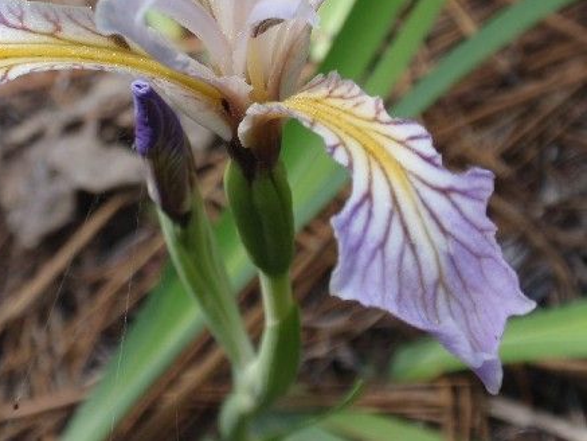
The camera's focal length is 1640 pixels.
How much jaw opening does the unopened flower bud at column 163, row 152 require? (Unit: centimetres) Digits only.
0.5
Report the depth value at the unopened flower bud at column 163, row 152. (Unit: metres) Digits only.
0.190
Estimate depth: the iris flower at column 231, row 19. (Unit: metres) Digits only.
0.198
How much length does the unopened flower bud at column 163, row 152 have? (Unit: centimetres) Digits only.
1.7
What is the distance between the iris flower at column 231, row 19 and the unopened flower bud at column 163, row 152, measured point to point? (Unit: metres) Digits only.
0.019
